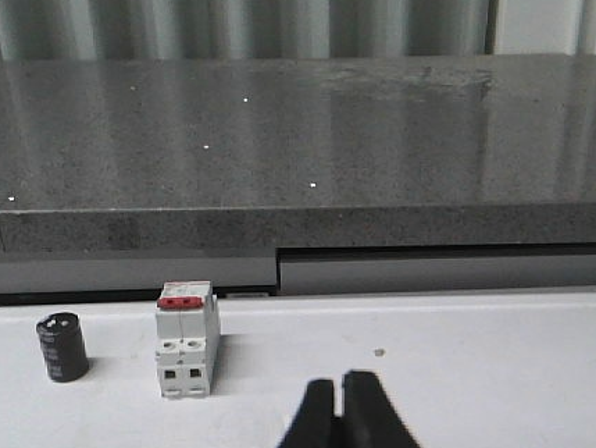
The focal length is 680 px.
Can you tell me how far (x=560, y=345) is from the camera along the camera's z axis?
0.55 m

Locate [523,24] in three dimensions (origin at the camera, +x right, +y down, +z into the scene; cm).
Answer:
(36.1, -31.9, 109.1)

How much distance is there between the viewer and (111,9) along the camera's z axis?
112.9 cm

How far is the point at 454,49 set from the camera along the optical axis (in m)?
1.12

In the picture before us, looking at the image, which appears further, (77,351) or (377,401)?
(77,351)

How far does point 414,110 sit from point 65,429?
538mm

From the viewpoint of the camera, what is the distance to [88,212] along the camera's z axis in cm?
57.9

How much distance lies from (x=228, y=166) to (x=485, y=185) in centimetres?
24.5

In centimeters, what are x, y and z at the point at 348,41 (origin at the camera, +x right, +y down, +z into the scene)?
(8.4, -30.5, 115.0)

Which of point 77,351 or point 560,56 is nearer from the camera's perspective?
point 77,351

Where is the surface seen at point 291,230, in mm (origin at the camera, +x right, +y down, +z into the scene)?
(-6, 5, 585)

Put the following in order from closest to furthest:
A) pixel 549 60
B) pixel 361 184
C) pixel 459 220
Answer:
pixel 459 220
pixel 361 184
pixel 549 60

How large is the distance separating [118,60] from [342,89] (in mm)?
426

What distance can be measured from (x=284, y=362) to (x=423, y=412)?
0.389 ft

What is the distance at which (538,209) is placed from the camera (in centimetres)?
57.3

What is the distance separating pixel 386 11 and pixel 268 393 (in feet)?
2.57

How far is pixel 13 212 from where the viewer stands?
58.2 cm

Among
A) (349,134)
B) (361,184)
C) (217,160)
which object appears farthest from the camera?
(349,134)

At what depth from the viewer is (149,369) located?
540 mm

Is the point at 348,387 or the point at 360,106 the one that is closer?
the point at 348,387

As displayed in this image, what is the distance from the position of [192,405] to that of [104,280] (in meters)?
0.18

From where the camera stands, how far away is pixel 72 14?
1128mm

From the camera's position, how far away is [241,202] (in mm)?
588
